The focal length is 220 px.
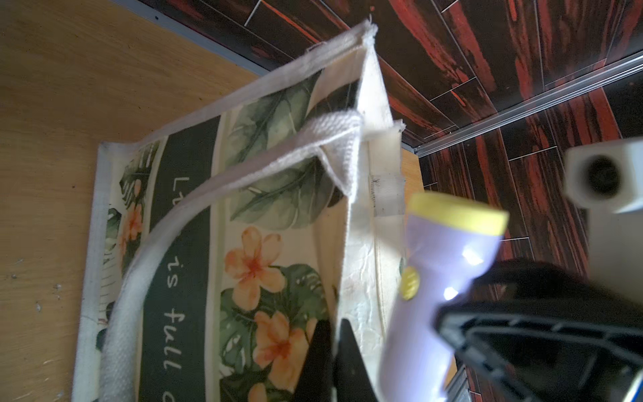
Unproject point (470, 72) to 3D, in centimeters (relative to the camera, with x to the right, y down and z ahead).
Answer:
(32.0, -27.2, 50.3)

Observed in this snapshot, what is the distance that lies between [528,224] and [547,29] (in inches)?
19.19

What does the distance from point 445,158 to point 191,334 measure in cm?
90.4

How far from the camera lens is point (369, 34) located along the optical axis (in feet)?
0.316

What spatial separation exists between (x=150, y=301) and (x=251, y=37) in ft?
1.234

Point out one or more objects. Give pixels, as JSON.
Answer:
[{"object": "lilac flashlight", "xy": [427, 278]}]

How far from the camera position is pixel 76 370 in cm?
19.8

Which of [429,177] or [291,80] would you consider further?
[429,177]

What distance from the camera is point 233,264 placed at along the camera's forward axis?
0.121 m

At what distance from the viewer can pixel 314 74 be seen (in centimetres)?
11.0

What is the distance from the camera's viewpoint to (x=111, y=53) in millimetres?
267

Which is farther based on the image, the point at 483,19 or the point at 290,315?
the point at 483,19

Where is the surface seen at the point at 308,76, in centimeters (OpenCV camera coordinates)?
(-0.9, -5.9, 11.2)

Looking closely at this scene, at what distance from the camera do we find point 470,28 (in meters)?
0.395

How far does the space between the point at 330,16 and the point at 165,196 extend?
34.1 cm

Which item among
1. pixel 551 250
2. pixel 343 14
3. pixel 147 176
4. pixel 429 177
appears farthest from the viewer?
pixel 429 177

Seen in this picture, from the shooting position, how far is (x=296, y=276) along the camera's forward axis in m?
0.103

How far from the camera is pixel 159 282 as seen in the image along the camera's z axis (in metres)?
0.148
